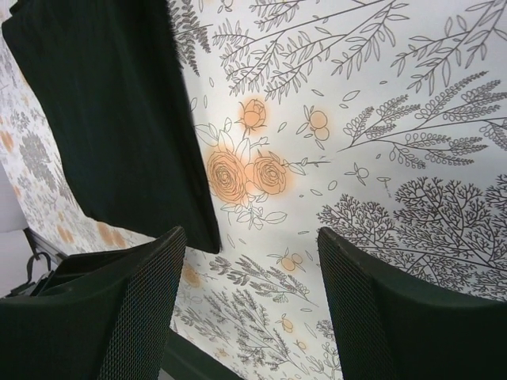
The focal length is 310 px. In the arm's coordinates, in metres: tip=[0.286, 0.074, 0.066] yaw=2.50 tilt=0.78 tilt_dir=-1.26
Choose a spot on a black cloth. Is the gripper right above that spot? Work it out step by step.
Black cloth: pixel (97, 61)
Going straight down, the gripper lands at: (310, 194)
Gap right in the image ≈ -0.202 m
Gap up in the image ≈ 0.069 m
Image right, in the arm's axes = (cos(yaw), sin(yaw)) = (cos(2.50), sin(2.50)) = (-0.801, 0.598)
Image up, in the arm's axes = (-sin(yaw), cos(yaw)) = (-0.598, -0.801)
Move = gap right * image right + gap up * image up = -0.202 * (-0.801, 0.598) + 0.069 * (-0.598, -0.801) = (0.121, -0.176) m
Goal = tip + move = (0.286, 0.074) + (0.121, -0.176) = (0.407, -0.102) m
Distance to move = sqrt(0.121^2 + (-0.176)^2) = 0.214 m
Lined up (within 0.02 m)? 0.214 >= 0.02, so no
